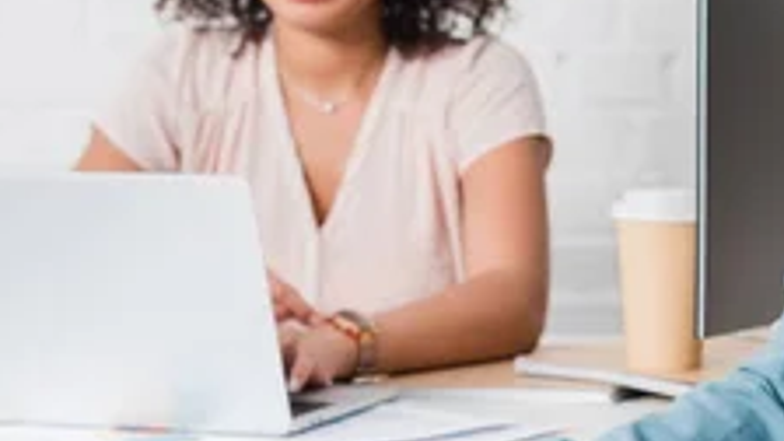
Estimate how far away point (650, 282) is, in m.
1.812
